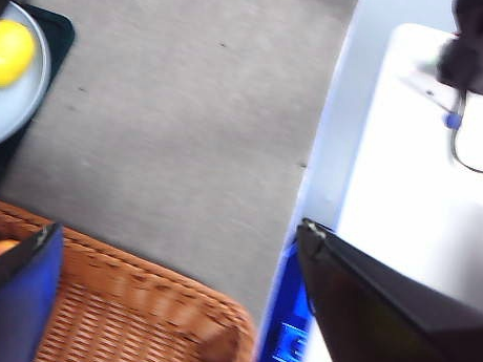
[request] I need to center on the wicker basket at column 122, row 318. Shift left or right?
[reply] left
